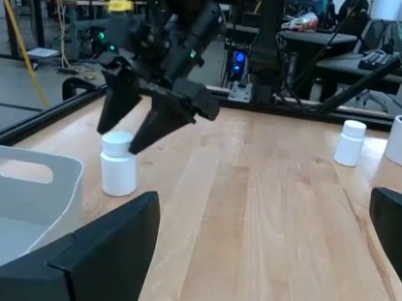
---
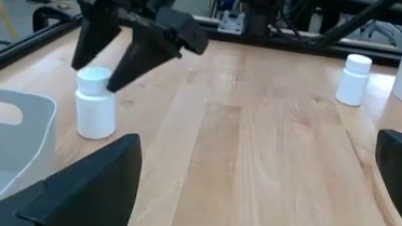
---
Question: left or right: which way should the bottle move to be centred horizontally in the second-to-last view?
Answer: right

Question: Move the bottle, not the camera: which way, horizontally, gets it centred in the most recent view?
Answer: right

